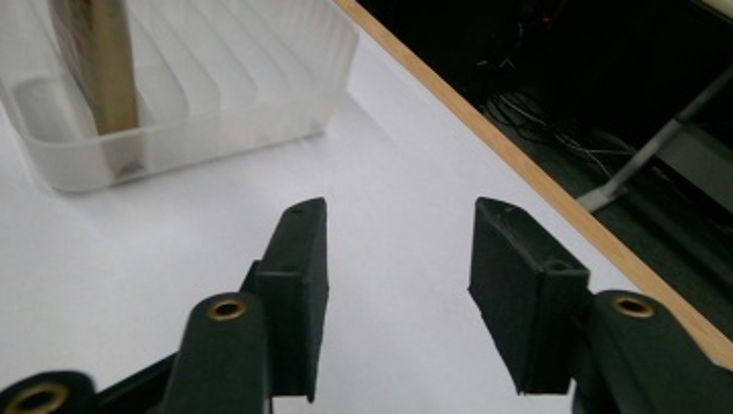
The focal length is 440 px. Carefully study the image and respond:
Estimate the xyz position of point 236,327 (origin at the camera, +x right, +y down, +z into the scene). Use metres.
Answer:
(-0.018, 0.017, 0.063)

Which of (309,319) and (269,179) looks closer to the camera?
(309,319)

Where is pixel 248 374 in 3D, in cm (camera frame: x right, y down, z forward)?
(-1.4, 2.1, 5.4)

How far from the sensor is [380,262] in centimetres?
31.8

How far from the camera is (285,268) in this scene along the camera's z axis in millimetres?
72

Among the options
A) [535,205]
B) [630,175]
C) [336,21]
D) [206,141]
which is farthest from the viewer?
[630,175]

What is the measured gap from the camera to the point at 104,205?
279 mm

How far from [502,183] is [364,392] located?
0.25 metres

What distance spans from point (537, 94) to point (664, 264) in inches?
36.12

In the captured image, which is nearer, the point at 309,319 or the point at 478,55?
the point at 309,319

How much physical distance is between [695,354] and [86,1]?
25.2 cm

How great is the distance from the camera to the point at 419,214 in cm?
36.0

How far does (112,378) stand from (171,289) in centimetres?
5.5

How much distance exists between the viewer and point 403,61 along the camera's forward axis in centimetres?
55.1

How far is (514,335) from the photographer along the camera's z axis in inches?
3.18

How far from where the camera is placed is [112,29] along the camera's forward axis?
0.702ft

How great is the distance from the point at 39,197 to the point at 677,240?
202.2cm

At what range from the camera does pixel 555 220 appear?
40.9 centimetres

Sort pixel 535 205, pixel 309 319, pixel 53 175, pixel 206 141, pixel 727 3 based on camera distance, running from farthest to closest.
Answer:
1. pixel 727 3
2. pixel 535 205
3. pixel 206 141
4. pixel 53 175
5. pixel 309 319

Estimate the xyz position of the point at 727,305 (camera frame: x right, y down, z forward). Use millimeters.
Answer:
(1271, 346, 1552)

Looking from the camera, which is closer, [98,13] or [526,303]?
[526,303]

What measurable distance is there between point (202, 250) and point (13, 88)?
0.644 feet

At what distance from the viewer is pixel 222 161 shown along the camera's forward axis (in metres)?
0.33
